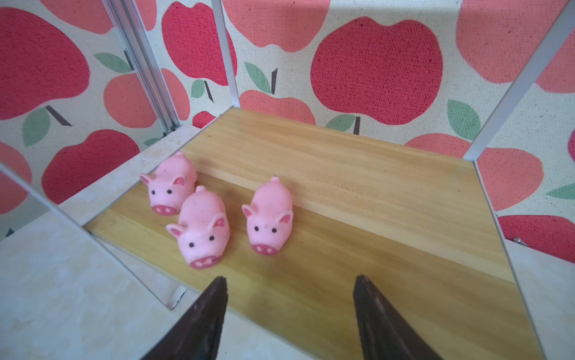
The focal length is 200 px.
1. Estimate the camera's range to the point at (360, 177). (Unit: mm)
187 millimeters
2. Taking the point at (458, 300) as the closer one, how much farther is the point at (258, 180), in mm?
66 millimeters
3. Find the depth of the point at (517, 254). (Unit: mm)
306 millimeters
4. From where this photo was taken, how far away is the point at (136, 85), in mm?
491 millimeters
